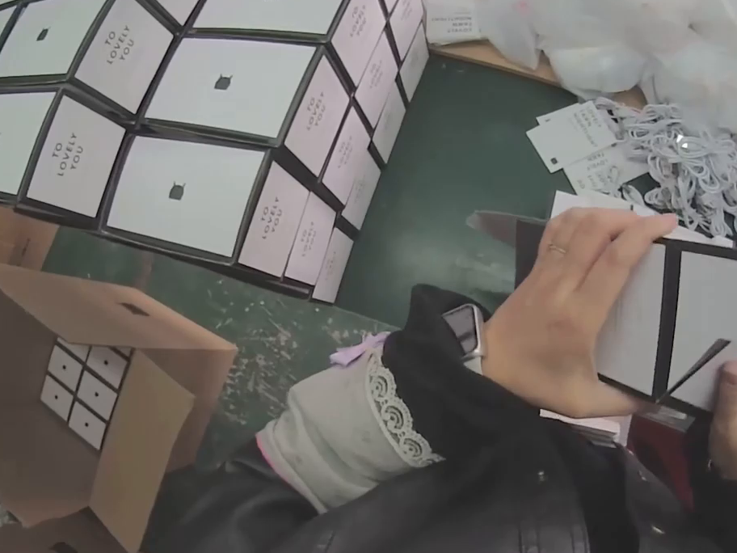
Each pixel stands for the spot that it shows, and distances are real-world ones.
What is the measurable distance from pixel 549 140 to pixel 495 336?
39.1 centimetres

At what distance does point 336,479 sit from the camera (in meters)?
0.28

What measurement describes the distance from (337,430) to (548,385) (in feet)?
0.41

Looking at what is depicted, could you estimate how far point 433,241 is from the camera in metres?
0.59

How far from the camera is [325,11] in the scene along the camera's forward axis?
35.7 cm

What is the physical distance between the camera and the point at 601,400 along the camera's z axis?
0.24 m

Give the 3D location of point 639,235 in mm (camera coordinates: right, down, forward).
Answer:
(129, -24, 214)

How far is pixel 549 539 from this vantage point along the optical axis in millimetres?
194

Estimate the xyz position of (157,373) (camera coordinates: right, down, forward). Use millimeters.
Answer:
(-399, 169, 867)

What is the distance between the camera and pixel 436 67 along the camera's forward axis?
24.30 inches

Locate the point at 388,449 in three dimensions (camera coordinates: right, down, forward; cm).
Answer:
(1.1, 9.7, 26.9)

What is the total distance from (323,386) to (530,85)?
1.578ft

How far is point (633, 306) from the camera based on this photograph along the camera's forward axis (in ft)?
0.74

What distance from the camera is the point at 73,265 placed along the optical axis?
155.3 centimetres

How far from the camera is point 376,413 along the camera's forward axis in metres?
0.28
